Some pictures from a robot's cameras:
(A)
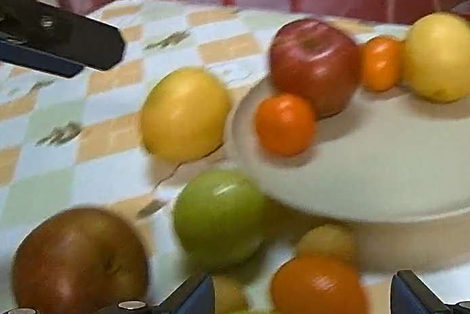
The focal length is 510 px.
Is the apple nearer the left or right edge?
right
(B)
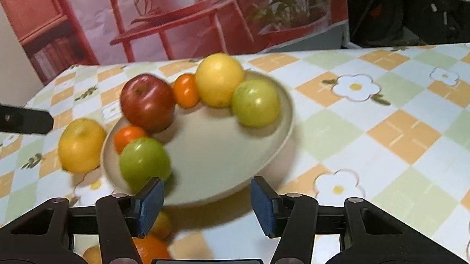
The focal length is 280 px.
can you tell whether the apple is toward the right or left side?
left
